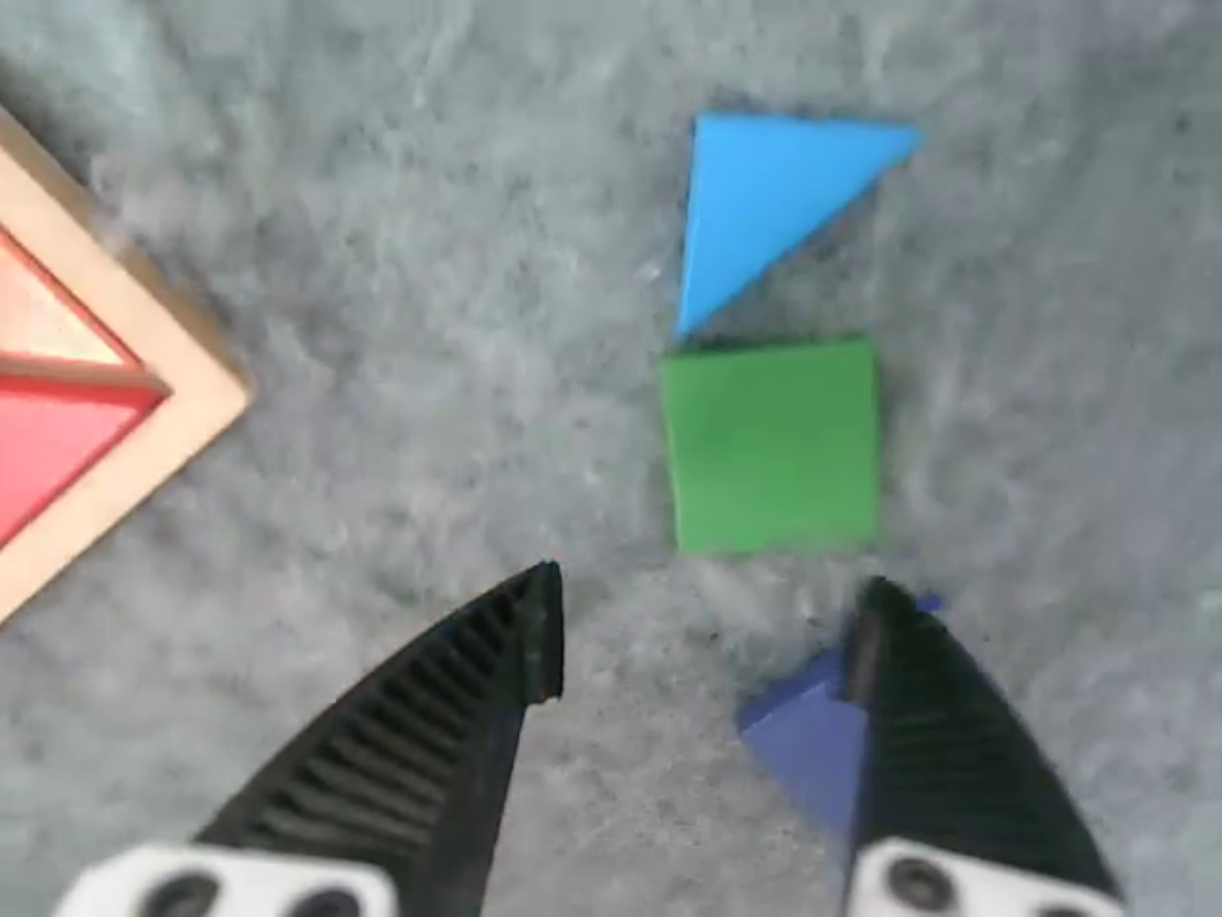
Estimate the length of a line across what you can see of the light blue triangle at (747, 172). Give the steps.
Actual size ≈ 2.5 cm
Endpoints: (701, 115), (802, 240)
Apparent size = √((802 − 701)² + (240 − 115)²) = 161 px
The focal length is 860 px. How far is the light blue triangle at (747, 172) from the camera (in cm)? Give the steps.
Distance = focal length × actual size ÷ apparent size = 860 × 2.5 ÷ 161 = 13.4 cm
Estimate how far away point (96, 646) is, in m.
0.176
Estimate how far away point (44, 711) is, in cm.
18.3
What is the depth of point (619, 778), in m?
0.190
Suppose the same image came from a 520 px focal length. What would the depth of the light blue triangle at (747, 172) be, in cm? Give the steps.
Distance = focal length × actual size ÷ apparent size = 520 × 2.5 ÷ 161 = 8.1 cm
